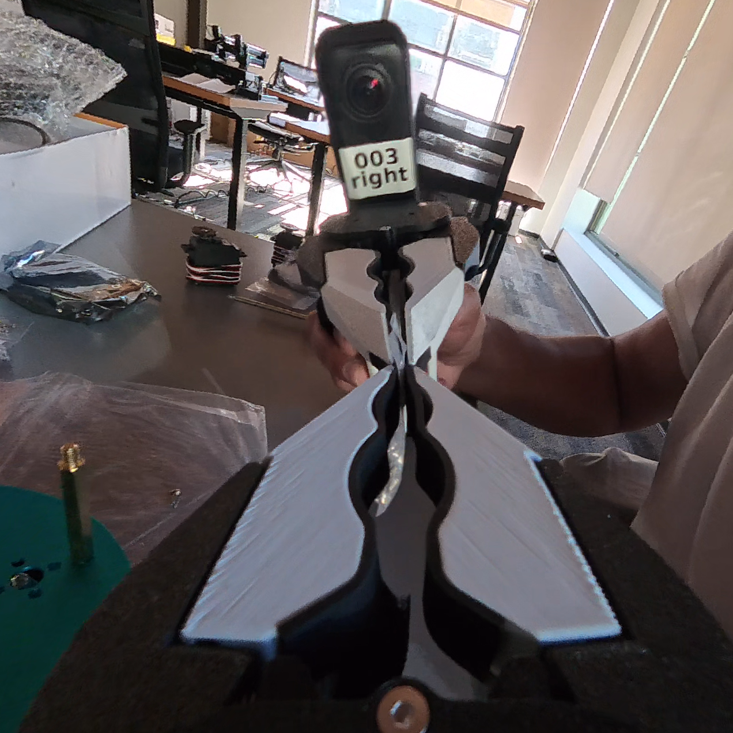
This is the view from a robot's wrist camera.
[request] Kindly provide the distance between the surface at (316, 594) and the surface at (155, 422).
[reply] Around 0.25m
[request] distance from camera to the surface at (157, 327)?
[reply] Around 0.38m
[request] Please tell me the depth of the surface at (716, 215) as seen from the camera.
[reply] Around 2.53m
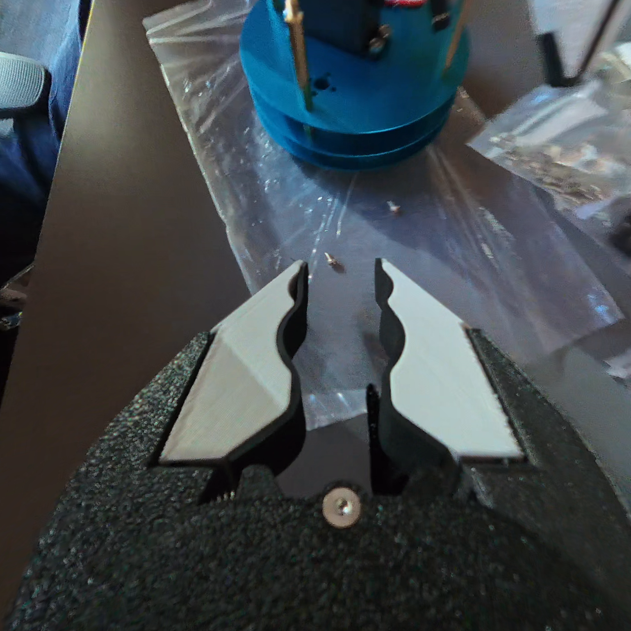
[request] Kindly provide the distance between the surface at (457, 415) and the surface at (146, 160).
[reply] Around 0.22m
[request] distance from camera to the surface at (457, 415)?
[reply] Around 0.07m
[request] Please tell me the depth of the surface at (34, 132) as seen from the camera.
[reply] Around 0.40m
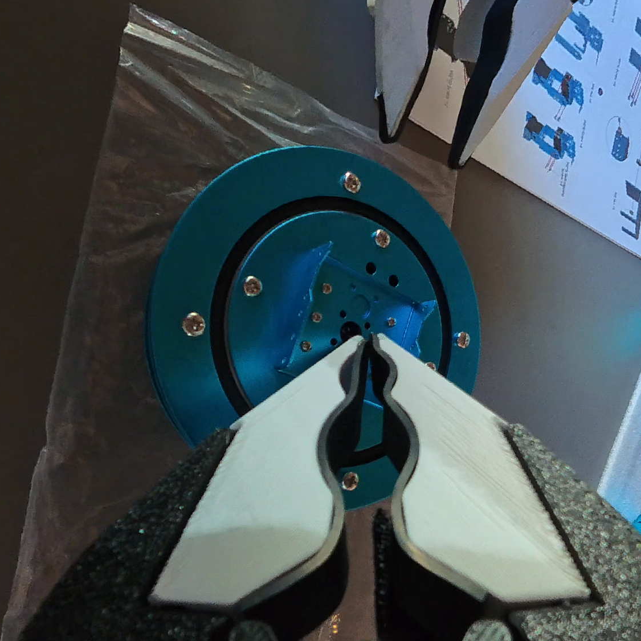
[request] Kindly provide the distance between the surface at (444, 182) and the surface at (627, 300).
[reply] Around 0.19m
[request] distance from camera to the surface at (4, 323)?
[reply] Around 0.18m
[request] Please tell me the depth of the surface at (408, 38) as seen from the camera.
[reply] Around 0.16m
